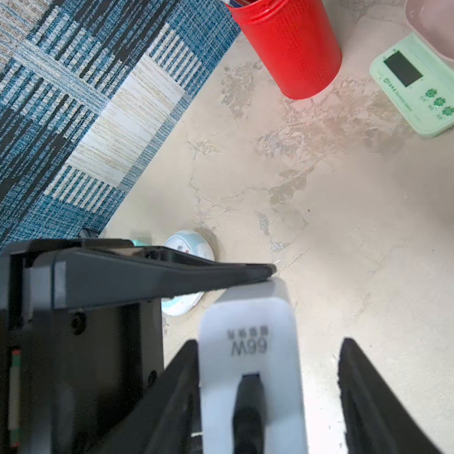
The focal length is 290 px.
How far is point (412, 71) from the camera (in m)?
0.340
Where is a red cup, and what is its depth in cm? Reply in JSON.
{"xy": [284, 22], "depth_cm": 34.0}
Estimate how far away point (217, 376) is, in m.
0.080
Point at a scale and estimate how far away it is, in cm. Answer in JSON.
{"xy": [434, 93], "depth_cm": 31.6}
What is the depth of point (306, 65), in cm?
39.2
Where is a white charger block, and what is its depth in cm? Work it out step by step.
Location: (247, 334)
Endpoints: (200, 372), (299, 365)
Size in pixels = √((299 - 200)² + (372 - 365)²) = 99 px
Actual size ≈ 2.8 cm
Depth = focal length × actual size / size in pixels = 290 × 2.8 / 99 = 8.2 cm
